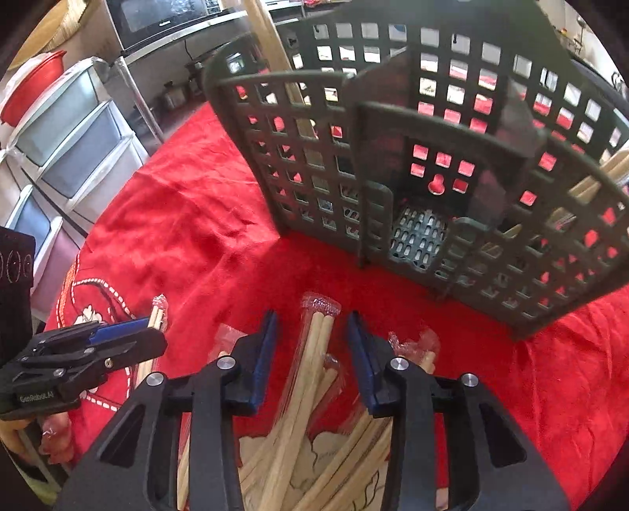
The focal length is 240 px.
Prompt: For point (131, 254) and point (151, 381), whose distance to the camera is larger? Use a full sentence.
Response: Of point (131, 254) and point (151, 381), the more remote from the camera is point (131, 254).

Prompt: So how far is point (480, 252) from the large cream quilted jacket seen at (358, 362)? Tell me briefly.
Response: I don't see a large cream quilted jacket.

Prompt: Locate any basket with one point.
Response: (451, 129)

